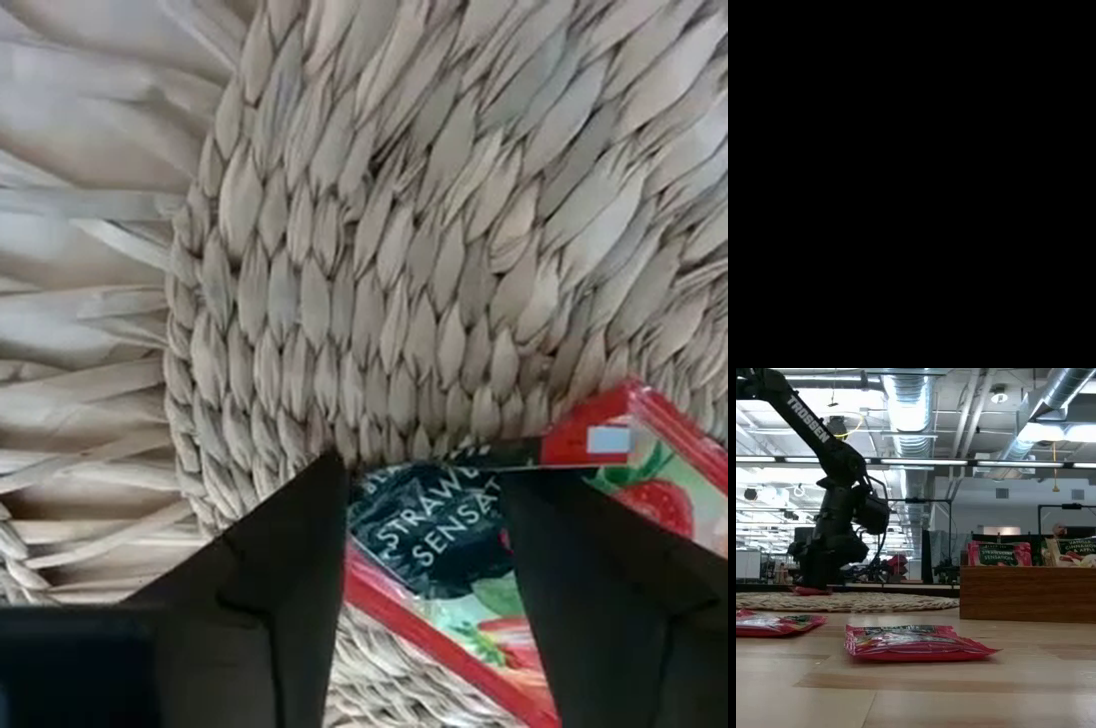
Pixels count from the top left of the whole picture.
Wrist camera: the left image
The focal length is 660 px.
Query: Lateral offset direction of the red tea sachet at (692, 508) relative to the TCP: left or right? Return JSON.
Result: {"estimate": "right"}
